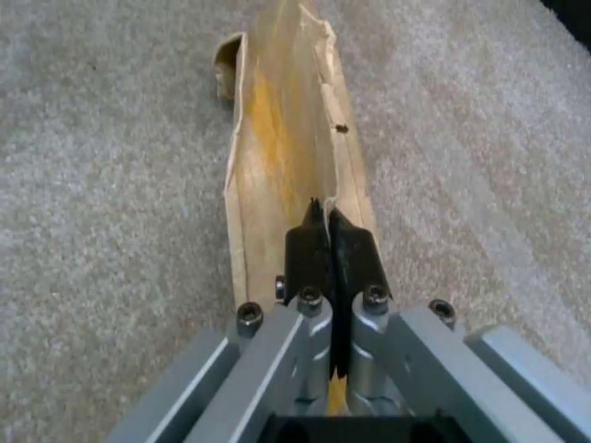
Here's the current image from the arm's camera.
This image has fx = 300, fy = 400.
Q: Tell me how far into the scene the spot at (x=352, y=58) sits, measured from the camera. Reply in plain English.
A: From the lens, the spot at (x=352, y=58) is about 26.6cm away.
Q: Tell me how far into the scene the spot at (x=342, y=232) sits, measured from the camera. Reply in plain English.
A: From the lens, the spot at (x=342, y=232) is about 11.9cm away.
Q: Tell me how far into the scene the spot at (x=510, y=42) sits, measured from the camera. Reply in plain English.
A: From the lens, the spot at (x=510, y=42) is about 37.5cm away.
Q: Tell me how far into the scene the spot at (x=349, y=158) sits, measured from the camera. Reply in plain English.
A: From the lens, the spot at (x=349, y=158) is about 14.3cm away.
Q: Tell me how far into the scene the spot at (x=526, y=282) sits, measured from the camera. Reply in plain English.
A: From the lens, the spot at (x=526, y=282) is about 22.5cm away.
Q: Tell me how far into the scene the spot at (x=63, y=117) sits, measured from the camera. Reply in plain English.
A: From the lens, the spot at (x=63, y=117) is about 16.8cm away.
